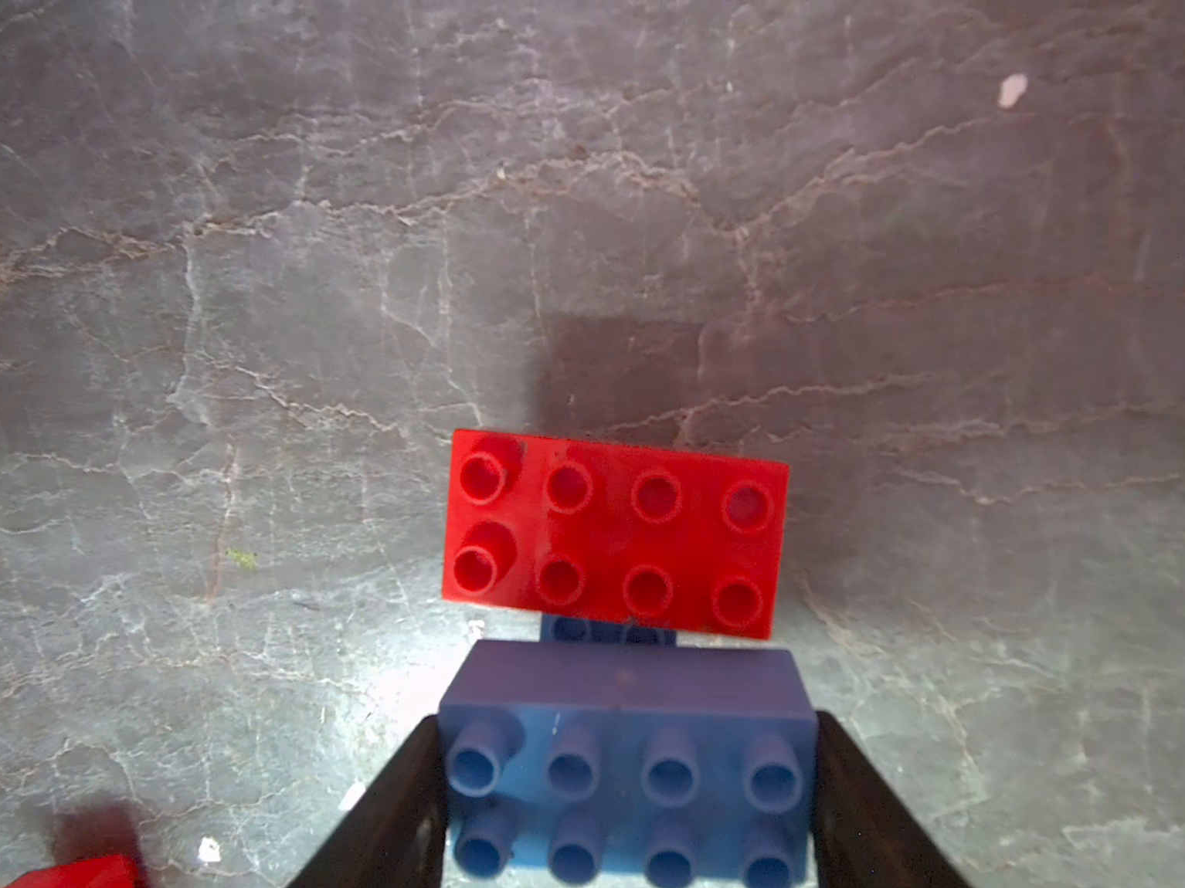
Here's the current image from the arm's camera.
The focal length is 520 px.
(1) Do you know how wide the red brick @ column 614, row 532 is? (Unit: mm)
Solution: 31 mm.
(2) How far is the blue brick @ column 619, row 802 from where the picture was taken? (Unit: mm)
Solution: 87 mm.
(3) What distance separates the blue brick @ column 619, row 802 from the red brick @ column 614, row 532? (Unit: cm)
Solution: 4.2 cm.
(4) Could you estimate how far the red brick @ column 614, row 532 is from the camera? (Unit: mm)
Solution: 96 mm.
